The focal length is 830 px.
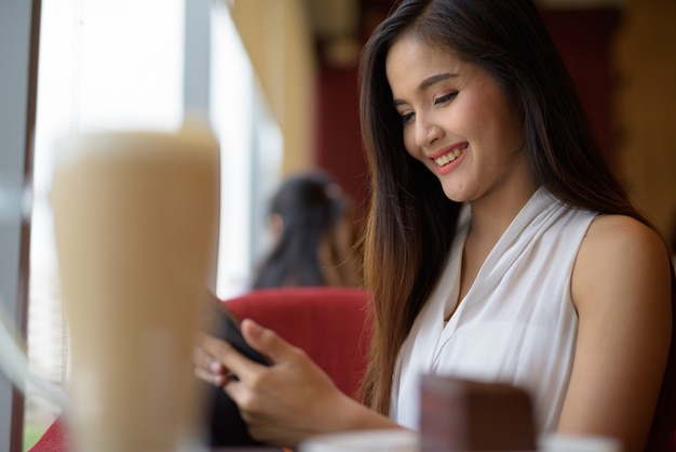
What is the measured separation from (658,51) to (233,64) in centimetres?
400

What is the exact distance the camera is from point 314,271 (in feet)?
9.43

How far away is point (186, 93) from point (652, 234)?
6.93ft

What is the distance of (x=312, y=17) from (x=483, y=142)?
6.19 metres

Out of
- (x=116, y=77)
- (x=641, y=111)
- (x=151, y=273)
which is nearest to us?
(x=151, y=273)

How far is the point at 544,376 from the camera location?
1129 millimetres

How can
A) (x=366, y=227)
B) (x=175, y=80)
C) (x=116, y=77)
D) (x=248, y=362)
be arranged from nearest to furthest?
(x=248, y=362), (x=366, y=227), (x=116, y=77), (x=175, y=80)

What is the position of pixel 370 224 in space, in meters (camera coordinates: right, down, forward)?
(0.06, 0.00, 1.46)

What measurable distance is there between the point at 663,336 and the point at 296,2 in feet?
18.1

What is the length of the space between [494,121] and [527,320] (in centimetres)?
30

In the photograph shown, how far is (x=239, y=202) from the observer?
491 cm

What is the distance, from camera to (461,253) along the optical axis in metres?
1.40

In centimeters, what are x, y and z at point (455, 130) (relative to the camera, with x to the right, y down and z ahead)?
(17, -14, 122)

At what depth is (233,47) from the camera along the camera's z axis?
3.93 meters

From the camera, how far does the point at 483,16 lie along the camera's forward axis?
4.11 feet

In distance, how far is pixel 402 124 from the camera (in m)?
1.43

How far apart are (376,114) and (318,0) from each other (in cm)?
557

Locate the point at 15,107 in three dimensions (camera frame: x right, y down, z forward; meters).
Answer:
(-0.45, -0.16, 1.15)

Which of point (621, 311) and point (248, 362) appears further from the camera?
point (621, 311)

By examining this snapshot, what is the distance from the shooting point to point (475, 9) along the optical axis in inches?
49.7

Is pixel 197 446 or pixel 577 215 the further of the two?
pixel 577 215

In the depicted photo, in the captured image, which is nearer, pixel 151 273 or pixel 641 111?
pixel 151 273

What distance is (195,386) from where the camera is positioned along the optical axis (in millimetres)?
467
